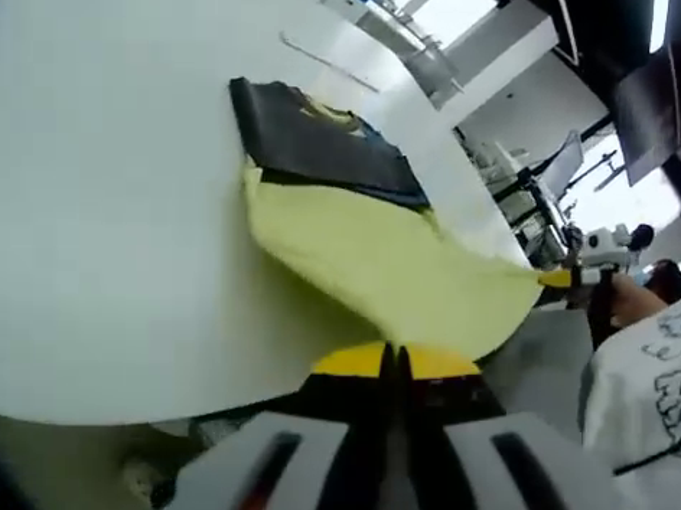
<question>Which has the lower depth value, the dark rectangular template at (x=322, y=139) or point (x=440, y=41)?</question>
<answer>The dark rectangular template at (x=322, y=139)</answer>
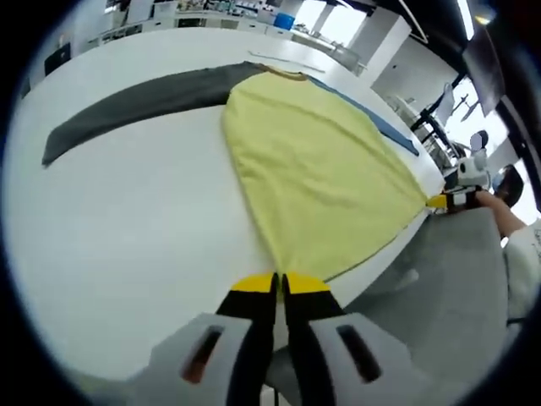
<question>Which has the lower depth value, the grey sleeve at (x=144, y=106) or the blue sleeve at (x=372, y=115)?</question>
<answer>The grey sleeve</answer>
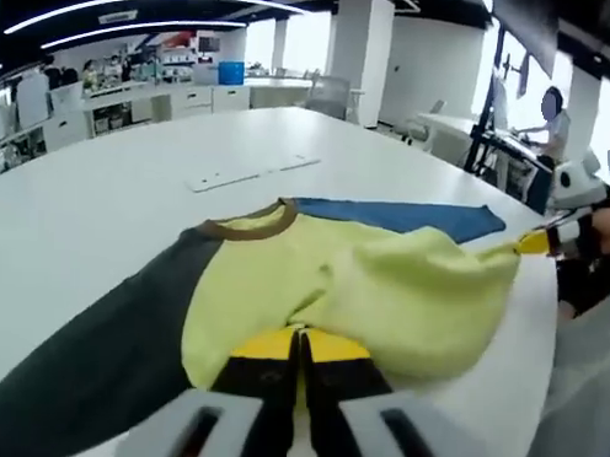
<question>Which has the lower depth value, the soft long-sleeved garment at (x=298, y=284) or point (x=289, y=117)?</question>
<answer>The soft long-sleeved garment at (x=298, y=284)</answer>
